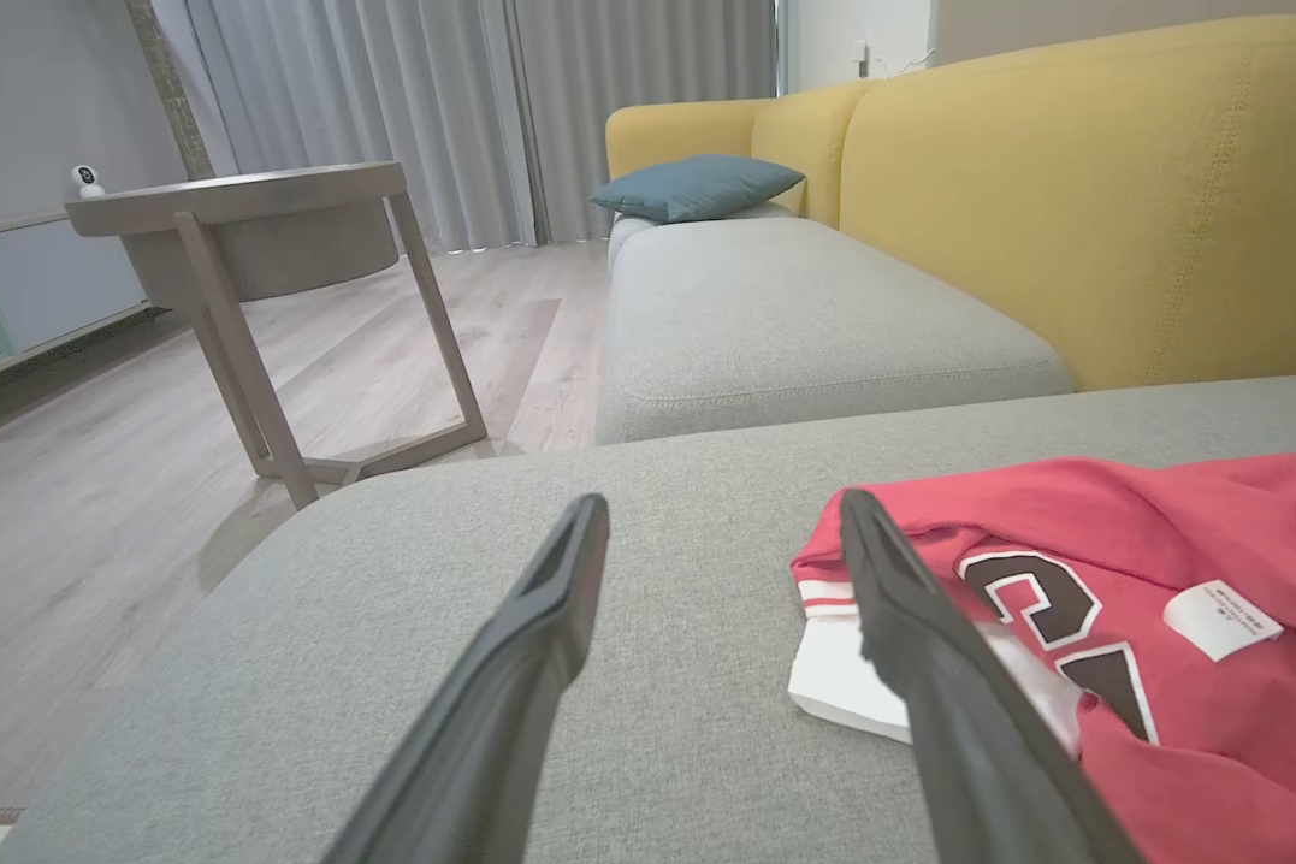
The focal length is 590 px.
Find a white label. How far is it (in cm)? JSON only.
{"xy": [1215, 617], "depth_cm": 20.0}
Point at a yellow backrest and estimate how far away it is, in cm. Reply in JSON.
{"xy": [1157, 184], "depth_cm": 59.5}
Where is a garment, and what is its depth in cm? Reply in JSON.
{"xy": [1290, 753], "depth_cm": 17.6}
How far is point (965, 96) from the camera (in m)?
0.964
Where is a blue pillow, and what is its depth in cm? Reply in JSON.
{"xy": [686, 190], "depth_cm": 160.8}
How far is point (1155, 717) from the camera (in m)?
0.183
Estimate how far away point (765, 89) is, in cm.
336.7
